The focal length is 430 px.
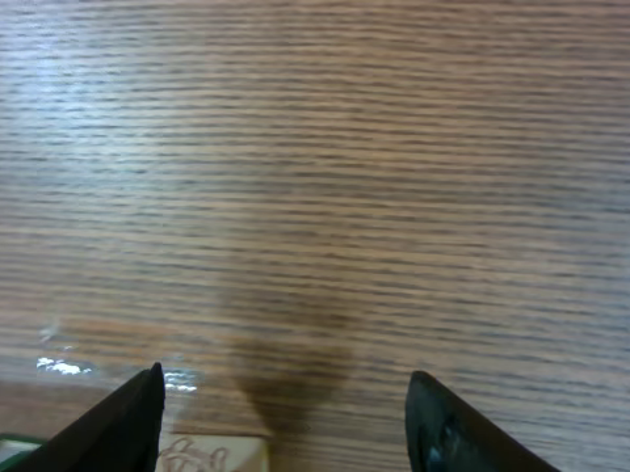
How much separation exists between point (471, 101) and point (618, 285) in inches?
2.30

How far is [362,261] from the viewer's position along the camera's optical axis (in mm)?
112

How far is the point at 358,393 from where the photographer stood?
0.118 metres

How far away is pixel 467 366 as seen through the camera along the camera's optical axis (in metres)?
0.115

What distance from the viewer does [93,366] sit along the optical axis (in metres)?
0.121

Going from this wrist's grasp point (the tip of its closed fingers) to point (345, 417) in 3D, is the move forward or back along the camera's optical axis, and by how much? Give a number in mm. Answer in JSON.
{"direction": "forward", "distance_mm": 24}

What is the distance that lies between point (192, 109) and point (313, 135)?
3.2 centimetres

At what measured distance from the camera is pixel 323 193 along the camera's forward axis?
0.109m

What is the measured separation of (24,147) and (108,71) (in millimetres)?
33

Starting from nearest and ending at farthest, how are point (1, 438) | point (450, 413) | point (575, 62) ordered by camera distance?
1. point (450, 413)
2. point (575, 62)
3. point (1, 438)

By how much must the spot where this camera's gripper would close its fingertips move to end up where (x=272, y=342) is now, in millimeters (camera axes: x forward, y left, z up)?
(22, 5, 5)

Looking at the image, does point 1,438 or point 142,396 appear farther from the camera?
point 1,438

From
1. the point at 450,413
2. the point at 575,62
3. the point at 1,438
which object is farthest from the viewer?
the point at 1,438

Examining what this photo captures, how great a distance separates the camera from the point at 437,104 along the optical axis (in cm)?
10.6

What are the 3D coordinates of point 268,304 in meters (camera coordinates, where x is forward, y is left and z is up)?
(0.115, 0.013, -0.019)

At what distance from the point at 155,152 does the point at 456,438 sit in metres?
0.094

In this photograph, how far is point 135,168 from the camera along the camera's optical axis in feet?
0.363

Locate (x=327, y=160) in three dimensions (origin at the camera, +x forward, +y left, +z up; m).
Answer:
(0.108, -0.003, 0.019)

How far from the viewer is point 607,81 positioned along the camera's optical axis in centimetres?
10.4

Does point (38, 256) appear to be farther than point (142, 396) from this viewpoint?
Yes

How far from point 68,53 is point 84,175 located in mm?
32

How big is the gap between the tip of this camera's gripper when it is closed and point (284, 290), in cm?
2.8

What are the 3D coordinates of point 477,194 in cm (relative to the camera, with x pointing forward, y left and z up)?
(10.8, -4.0, 1.0)

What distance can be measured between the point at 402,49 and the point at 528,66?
3.0 cm

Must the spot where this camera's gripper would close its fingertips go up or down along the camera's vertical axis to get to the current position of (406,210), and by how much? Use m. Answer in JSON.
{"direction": "up", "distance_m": 0.041}

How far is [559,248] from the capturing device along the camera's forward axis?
109 millimetres

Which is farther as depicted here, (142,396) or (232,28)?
(232,28)
